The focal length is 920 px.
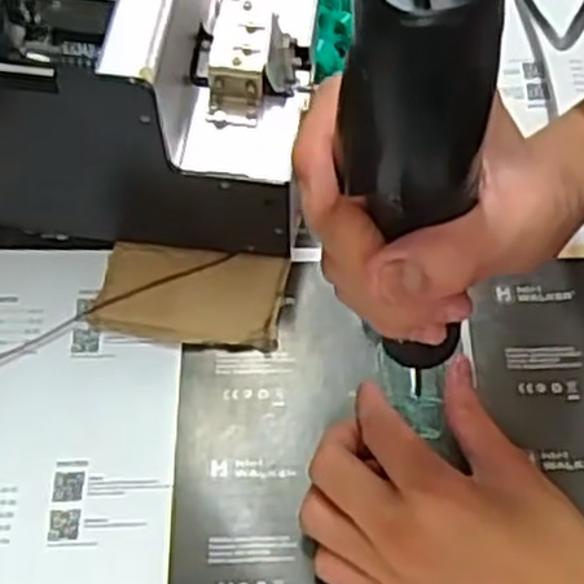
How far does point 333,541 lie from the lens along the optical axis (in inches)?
16.20

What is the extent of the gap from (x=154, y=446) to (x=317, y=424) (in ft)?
0.261

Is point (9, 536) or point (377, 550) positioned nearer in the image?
point (377, 550)

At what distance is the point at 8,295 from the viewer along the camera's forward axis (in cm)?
49.2

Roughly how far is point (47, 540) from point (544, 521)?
0.222m

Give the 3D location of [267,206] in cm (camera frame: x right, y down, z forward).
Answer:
(-1.2, -4.2, 44.3)

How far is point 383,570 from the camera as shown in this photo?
399 mm

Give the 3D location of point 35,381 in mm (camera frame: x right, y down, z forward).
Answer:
(-126, 43, 473)

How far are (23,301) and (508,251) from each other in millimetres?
292

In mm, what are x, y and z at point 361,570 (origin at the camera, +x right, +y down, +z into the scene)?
(31, 118, 406)

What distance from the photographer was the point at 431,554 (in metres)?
0.383

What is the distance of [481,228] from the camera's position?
282 millimetres

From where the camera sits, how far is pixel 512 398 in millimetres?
470

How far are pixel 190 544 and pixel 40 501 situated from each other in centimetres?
7.3

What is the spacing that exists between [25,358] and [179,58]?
0.556 ft

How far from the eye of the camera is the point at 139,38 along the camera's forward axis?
382 millimetres

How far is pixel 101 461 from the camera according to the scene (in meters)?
0.456

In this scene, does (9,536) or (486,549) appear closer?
(486,549)

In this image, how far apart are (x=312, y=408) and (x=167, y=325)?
8.6cm

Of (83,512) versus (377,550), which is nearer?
(377,550)

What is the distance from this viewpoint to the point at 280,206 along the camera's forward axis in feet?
1.457
